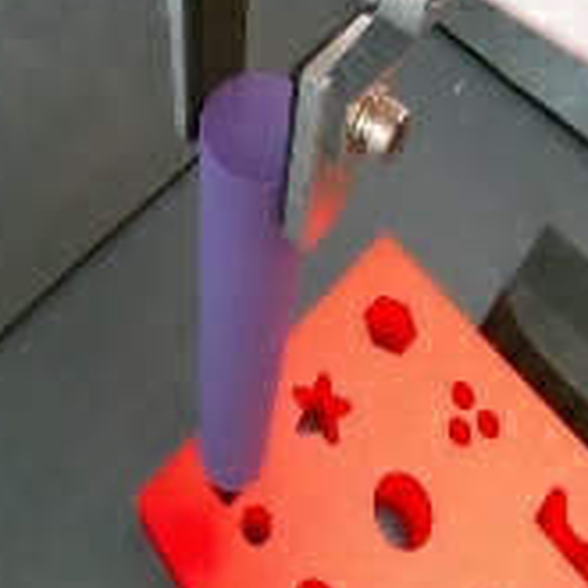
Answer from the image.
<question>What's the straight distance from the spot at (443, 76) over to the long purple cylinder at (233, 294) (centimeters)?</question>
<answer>Looks like 46.0 cm.</answer>
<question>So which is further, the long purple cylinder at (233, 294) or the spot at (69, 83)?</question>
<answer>Farther: the spot at (69, 83)</answer>
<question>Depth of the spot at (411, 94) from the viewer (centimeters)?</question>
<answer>Around 55.8 cm.</answer>
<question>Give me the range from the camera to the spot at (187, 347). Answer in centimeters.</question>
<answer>Maybe 42.1 cm.</answer>
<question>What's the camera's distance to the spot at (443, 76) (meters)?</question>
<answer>Depth: 0.574 m.</answer>
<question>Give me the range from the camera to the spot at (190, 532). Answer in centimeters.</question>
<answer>Somewhere near 32.0 cm.</answer>
